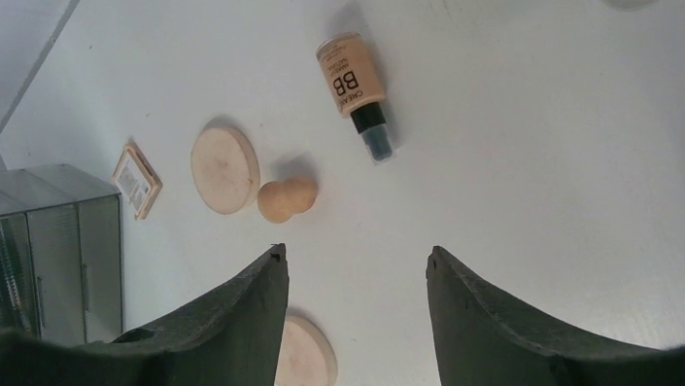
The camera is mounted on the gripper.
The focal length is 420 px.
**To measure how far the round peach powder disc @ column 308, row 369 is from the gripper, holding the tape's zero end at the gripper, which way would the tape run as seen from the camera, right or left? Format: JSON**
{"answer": "left"}

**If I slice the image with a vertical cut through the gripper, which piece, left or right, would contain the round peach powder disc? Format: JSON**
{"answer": "left"}

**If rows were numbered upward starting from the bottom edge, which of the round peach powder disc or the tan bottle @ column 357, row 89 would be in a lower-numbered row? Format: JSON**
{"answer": "the round peach powder disc"}

